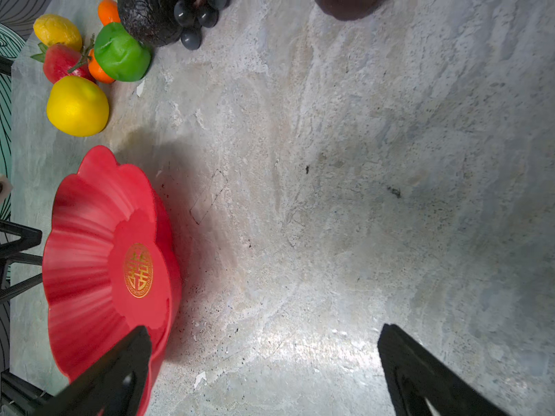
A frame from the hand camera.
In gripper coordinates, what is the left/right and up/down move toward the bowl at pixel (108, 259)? Left: 0.182 m, down: 0.091 m.
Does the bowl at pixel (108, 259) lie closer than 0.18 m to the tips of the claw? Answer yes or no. No.
